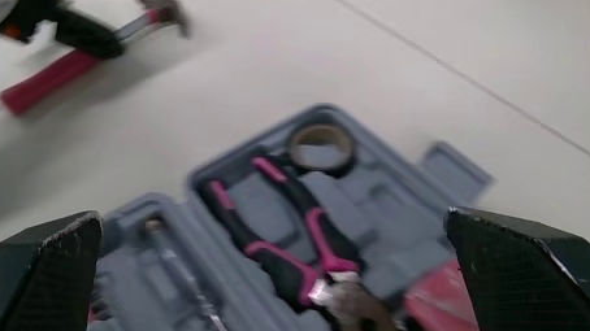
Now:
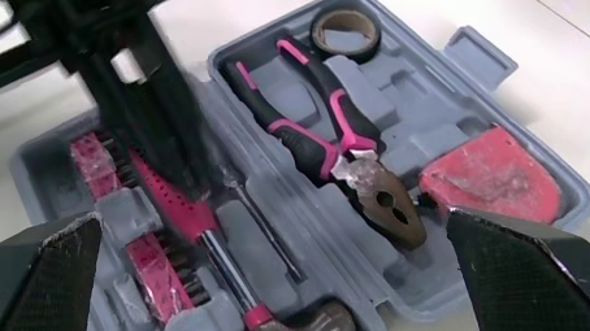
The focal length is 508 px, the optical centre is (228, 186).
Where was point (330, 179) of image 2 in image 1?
[311, 305]
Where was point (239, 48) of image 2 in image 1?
[215, 168]
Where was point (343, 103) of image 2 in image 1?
[321, 221]
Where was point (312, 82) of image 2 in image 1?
[289, 199]
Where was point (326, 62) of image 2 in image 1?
[303, 179]
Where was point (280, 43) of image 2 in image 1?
[255, 160]
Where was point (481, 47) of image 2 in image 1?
[456, 162]
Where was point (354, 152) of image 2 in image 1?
[333, 275]
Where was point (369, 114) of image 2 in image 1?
[348, 233]
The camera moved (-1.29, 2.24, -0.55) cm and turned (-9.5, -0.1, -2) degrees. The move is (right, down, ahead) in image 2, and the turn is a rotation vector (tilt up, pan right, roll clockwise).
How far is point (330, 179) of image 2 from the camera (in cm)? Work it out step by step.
Same point in image 1: (311, 305)
Lens distortion: small
Without the rotation = (311, 305) rotated by (9.5, 0.1, 2) degrees = (307, 221)
Disparity in y = 221 - 179 = 42 px
Pixels from centre = 221 - 186 = 35 px
Depth = (focal length × move down - pixels from centre × move ahead) / disparity = (508 × 2.24 - 35 × (-0.55)) / 42 = (1137.92 - (-19.25)) / 42 = 1157.17 / 42 = 27.6 cm
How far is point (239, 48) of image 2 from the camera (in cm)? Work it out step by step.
Same point in image 1: (215, 168)
Lens distortion: small
Without the rotation = (215, 168) rotated by (9.5, 0.1, 2) degrees = (218, 82)
Disparity in y = 82 - 48 = 34 px
Pixels from centre = 82 - 186 = -104 px
Depth = (focal length × move down - pixels from centre × move ahead) / disparity = (508 × 2.24 - (-104) × (-0.55)) / 34 = (1137.92 - 57.2) / 34 = 1080.72 / 34 = 31.8 cm
